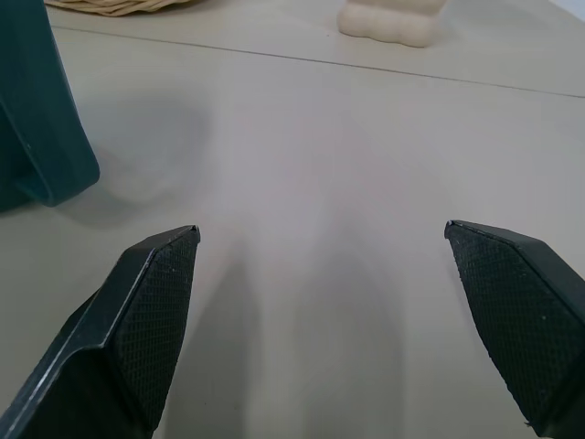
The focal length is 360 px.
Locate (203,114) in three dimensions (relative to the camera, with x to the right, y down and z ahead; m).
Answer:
(-0.043, -0.054, 0.186)

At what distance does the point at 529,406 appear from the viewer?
6.7cm

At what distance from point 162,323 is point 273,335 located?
4.5 centimetres

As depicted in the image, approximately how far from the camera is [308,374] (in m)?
0.102

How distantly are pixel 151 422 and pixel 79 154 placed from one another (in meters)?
0.090

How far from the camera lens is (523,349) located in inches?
2.71

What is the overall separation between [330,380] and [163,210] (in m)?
0.085

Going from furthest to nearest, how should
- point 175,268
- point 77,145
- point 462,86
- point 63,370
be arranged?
point 462,86 → point 77,145 → point 175,268 → point 63,370

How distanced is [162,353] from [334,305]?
6.1 cm

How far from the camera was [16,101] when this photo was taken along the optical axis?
95 mm

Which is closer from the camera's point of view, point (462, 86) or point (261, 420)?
point (261, 420)

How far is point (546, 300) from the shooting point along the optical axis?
0.063 m

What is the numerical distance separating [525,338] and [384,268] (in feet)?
0.203

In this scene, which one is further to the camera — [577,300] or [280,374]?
[280,374]

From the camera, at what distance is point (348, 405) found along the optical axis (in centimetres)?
9.7

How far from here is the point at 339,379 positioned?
0.102 meters

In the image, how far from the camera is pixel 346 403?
0.097 m

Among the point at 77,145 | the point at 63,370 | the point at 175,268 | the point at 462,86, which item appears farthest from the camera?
the point at 462,86

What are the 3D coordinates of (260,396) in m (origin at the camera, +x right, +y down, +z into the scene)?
(-0.007, 0.048, 0.096)

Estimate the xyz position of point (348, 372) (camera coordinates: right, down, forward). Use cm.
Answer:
(1.7, 4.4, 10.3)

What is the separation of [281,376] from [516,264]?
6.6 centimetres

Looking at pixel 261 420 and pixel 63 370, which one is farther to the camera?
pixel 261 420

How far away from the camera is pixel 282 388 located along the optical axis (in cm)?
9.9
